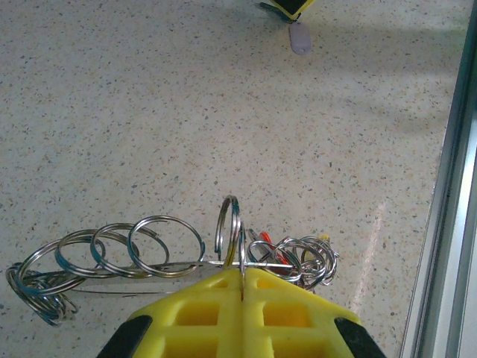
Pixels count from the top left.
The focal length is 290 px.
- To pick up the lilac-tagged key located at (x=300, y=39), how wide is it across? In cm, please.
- 2.3 centimetres
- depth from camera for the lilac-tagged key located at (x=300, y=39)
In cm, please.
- 33.6 centimetres
